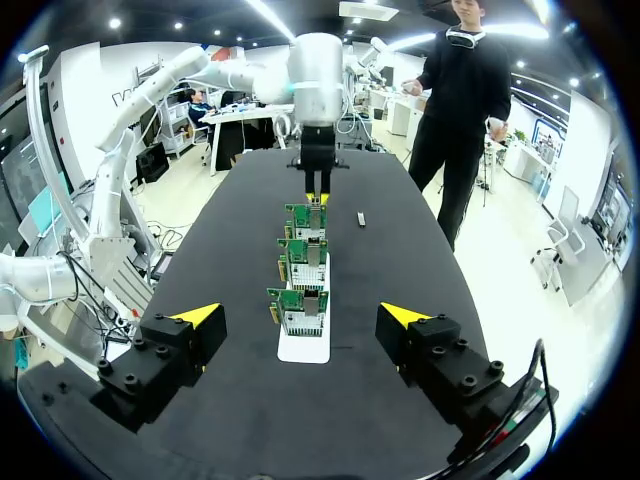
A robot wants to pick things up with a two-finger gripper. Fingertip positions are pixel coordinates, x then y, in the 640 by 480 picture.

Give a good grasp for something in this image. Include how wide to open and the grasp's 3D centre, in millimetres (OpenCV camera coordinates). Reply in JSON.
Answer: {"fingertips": [[262, 294], [336, 312]], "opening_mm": 87, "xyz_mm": [-11, 78, 226]}

